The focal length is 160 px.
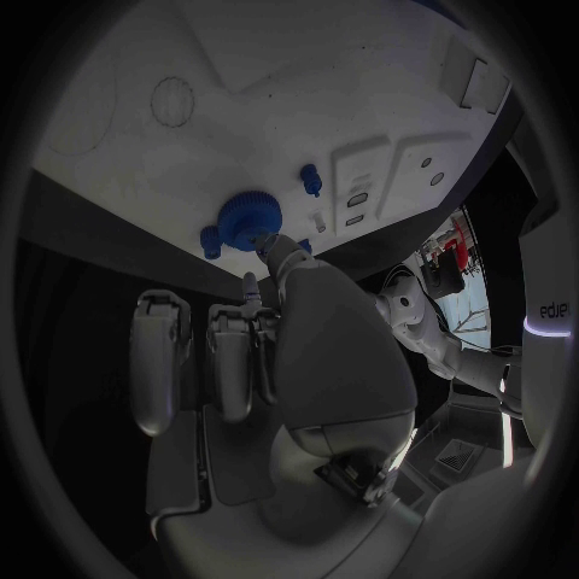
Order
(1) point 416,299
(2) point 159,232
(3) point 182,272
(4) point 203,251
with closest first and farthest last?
(2) point 159,232
(4) point 203,251
(3) point 182,272
(1) point 416,299

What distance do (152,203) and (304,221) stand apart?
0.153 metres

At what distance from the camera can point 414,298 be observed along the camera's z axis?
0.244 m

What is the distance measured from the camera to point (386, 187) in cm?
14.8

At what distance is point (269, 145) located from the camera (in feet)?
0.300

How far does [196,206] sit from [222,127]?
0.060 m

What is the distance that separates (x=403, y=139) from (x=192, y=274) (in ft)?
0.939

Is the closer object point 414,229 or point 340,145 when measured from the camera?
point 340,145

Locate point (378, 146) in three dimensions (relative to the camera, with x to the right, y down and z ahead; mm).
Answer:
(76, -94, 100)

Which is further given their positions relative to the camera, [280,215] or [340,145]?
[280,215]

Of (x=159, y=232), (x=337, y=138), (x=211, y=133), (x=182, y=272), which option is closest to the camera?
(x=211, y=133)

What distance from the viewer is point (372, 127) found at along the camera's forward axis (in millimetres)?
88

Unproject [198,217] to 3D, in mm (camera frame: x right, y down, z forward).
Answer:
(-77, -50, 123)

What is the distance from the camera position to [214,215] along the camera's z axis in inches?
5.07

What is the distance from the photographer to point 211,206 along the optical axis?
0.120 m

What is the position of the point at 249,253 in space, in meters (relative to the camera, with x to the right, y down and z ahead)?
(-0.049, -0.037, 0.209)

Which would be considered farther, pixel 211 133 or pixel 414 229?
pixel 414 229

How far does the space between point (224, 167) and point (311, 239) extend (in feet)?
0.496

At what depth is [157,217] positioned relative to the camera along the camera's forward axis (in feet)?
0.338

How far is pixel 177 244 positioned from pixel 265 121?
0.124 m

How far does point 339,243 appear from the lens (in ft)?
0.859

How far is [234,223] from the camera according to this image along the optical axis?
0.421 ft

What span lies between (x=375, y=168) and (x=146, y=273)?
28.3 cm
